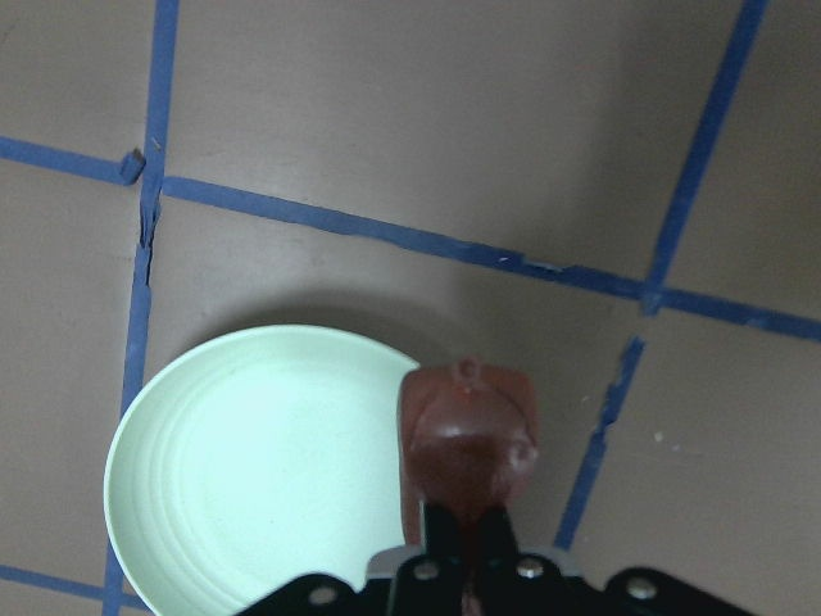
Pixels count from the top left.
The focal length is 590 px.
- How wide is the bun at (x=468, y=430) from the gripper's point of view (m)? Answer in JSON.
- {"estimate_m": 0.03}
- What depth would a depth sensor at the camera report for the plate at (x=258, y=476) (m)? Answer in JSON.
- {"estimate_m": 0.31}
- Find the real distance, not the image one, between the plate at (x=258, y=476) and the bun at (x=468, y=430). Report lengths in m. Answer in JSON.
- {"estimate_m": 0.21}
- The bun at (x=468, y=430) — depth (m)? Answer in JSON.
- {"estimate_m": 0.14}
